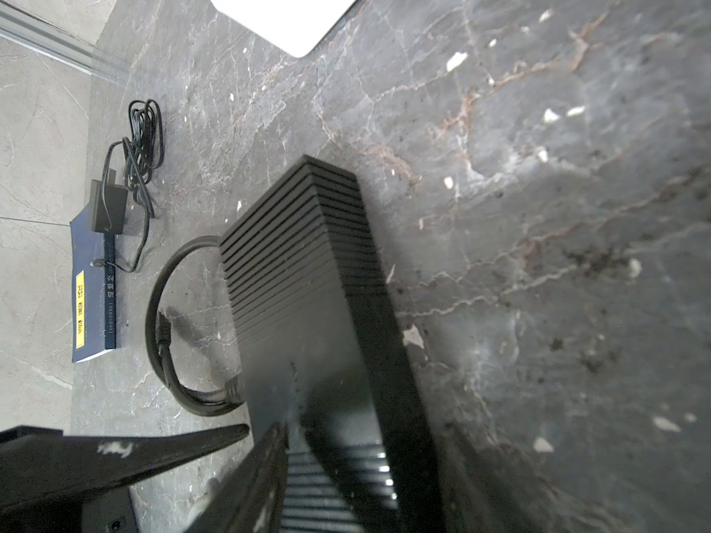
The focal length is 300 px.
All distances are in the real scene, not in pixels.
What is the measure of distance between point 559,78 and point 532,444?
0.310ft

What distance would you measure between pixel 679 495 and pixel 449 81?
119mm

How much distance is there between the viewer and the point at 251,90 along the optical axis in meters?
0.181

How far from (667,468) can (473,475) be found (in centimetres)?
4.2

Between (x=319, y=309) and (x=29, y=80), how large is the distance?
0.742 m

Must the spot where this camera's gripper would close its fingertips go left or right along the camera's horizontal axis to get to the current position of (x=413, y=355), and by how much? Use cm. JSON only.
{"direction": "right", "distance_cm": 1.8}

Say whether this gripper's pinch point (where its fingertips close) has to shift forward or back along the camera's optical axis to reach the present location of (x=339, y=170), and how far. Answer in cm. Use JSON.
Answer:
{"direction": "forward", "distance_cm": 2.1}

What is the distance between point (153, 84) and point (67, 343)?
0.501 meters

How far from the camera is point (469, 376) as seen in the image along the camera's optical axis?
9.2 centimetres

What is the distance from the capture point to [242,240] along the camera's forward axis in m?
0.127

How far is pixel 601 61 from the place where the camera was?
74 mm

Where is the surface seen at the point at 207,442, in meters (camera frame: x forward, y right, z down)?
(0.140, -0.068, 0.076)

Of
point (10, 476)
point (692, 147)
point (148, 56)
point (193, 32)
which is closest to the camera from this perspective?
point (692, 147)

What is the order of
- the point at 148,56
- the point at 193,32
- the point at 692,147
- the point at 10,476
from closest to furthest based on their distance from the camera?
the point at 692,147 < the point at 10,476 < the point at 193,32 < the point at 148,56

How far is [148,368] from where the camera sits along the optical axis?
0.272 m

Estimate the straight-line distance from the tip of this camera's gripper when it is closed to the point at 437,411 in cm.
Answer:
2.6

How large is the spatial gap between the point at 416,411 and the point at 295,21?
155 mm

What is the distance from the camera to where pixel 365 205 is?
122mm

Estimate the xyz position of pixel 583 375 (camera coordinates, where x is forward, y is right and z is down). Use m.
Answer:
(0.074, 0.058, 0.026)

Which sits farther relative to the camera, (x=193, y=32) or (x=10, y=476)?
(x=193, y=32)

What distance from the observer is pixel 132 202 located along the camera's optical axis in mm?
327

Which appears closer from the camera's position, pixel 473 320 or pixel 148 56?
pixel 473 320

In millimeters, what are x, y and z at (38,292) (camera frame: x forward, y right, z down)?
(522, -534, 40)

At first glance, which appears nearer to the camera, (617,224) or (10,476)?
(617,224)

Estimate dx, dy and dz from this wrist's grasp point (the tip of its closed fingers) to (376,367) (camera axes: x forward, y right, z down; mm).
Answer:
(-4, 4, -22)

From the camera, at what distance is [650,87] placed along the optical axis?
6.8 centimetres

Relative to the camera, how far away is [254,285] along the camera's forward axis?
0.122 m
